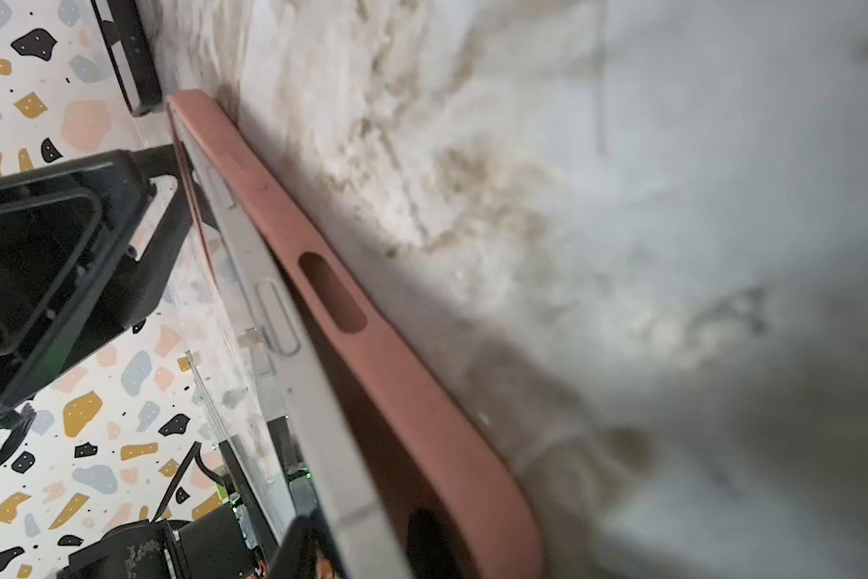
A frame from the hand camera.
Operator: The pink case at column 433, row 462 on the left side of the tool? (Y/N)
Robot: N
